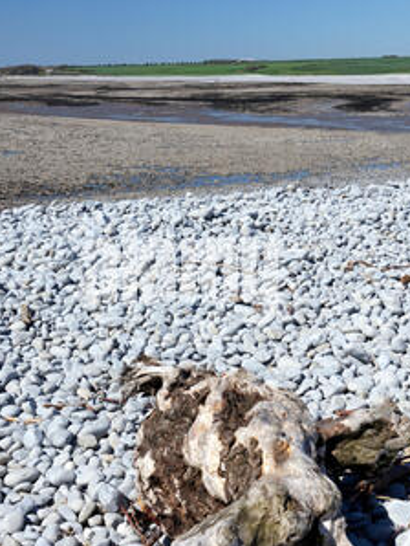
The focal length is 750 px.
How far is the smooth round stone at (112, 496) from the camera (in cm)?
455.9
